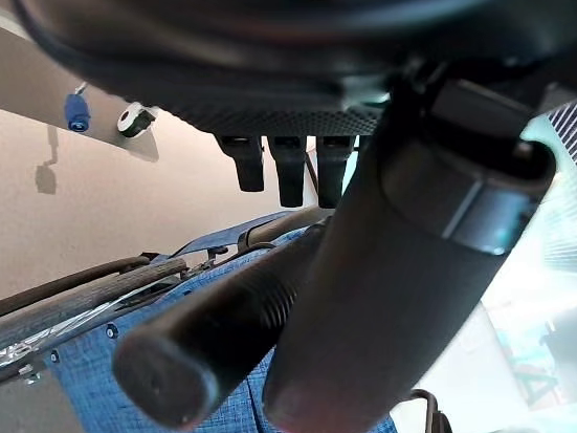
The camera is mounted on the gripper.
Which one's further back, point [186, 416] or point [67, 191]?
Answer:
point [67, 191]
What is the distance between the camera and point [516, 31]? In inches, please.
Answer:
1.7
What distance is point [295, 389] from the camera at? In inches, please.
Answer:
2.8
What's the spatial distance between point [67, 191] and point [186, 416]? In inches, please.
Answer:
33.1
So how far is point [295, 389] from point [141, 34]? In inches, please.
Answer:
2.9
